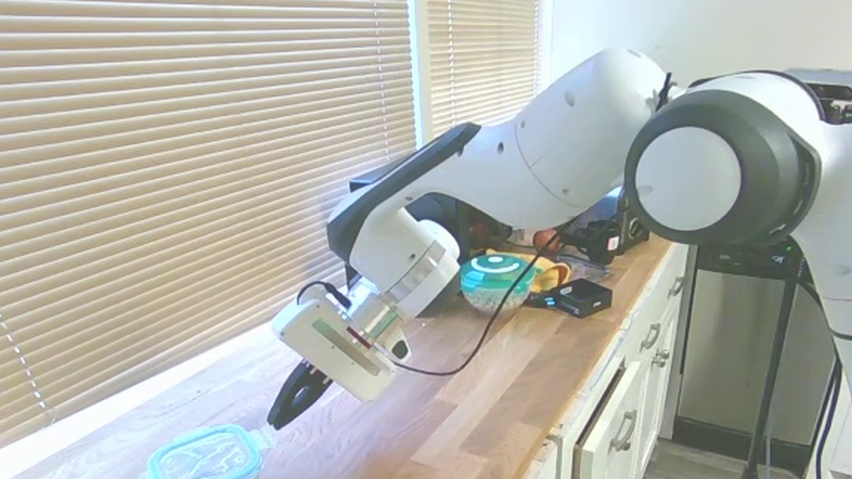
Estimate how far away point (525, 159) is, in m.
0.53
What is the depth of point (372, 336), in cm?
79.1
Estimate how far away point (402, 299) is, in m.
0.71
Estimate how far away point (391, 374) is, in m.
0.86
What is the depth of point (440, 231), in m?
0.79
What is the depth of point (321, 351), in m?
0.79
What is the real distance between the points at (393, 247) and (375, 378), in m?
0.24
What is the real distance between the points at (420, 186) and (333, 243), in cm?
14.0
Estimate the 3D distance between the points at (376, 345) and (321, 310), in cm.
10.5
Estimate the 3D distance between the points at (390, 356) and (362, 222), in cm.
23.5
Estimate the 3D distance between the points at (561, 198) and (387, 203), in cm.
20.2
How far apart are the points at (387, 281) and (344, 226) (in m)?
0.08
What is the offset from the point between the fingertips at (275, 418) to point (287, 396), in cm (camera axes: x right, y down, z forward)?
2.0, -3.2, -1.3
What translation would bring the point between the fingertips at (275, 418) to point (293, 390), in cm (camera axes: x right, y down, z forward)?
2.9, -4.1, -1.7
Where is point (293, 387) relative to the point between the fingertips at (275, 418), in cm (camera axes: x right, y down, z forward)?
2.8, -4.4, -1.4
